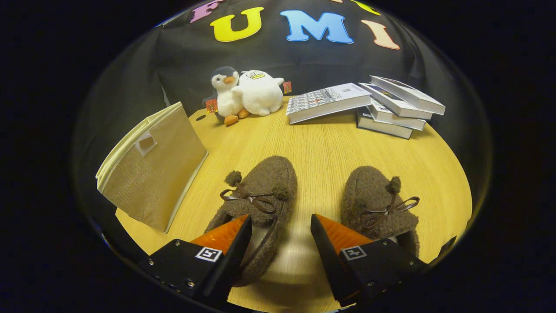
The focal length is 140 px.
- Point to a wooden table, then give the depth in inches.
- x=321, y=148, 11.4 in
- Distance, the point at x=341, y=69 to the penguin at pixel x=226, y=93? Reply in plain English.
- The distance is about 22.2 in.
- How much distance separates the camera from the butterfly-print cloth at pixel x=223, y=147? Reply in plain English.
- I don't see a butterfly-print cloth.
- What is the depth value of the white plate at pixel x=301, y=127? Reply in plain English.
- I can't answer that: there isn't a white plate in the photo.
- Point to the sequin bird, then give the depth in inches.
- There isn't a sequin bird in this view.
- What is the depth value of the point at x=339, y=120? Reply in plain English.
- Depth: 13.8 in.
